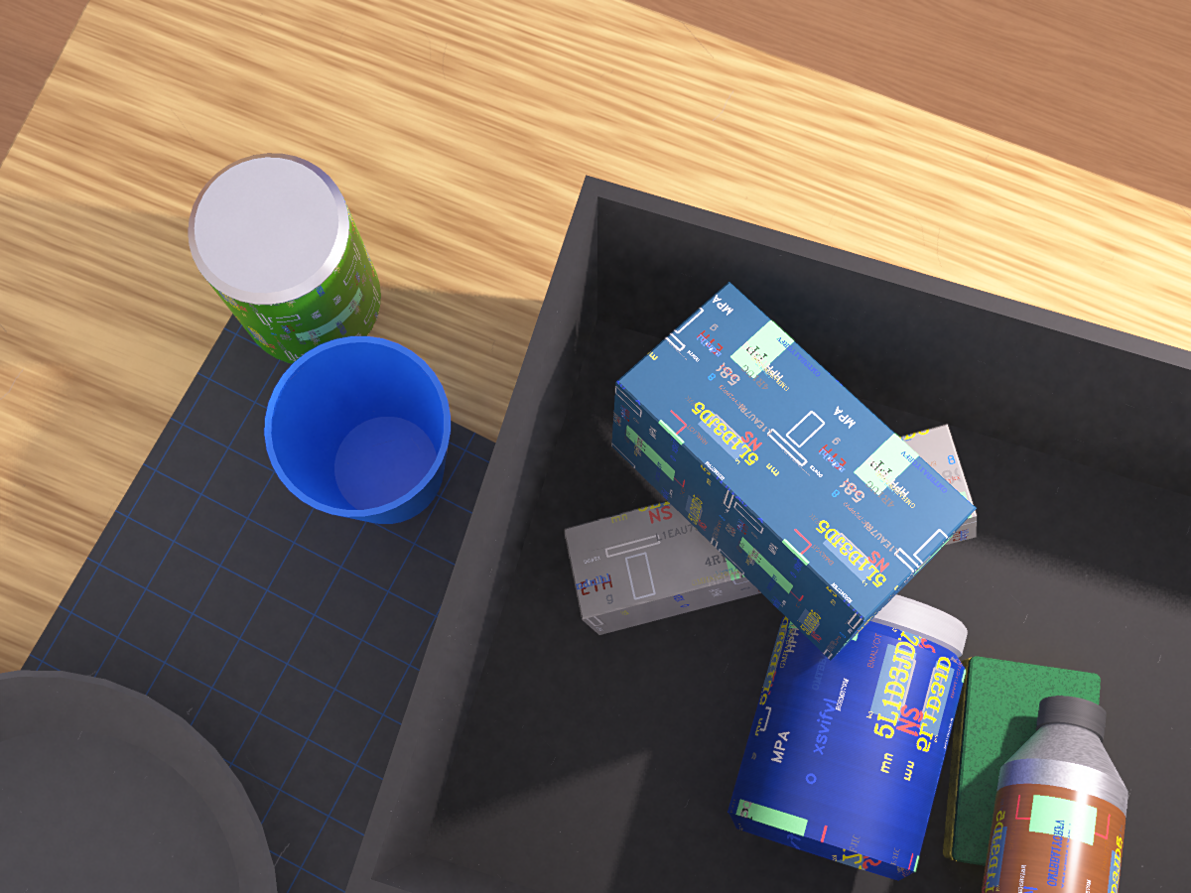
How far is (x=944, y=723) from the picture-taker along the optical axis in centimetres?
64.2

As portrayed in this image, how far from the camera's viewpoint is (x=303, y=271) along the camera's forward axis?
0.648 m

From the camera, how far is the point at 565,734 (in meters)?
0.708

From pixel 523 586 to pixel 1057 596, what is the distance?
0.887 feet

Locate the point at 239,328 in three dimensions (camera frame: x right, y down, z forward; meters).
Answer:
(-0.189, -0.062, 0.757)

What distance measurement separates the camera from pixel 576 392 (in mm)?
747

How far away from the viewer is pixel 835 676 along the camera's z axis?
632mm

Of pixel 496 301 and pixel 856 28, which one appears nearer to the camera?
pixel 496 301

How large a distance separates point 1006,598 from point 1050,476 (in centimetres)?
6.8

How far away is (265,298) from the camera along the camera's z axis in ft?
2.124

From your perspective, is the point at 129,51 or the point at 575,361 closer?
the point at 575,361

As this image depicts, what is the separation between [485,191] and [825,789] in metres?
0.363

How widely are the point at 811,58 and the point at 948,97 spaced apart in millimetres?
156

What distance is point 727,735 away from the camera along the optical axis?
0.708m

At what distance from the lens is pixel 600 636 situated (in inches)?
28.31

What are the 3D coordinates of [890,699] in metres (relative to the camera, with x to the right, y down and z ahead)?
(0.129, 0.111, 0.626)
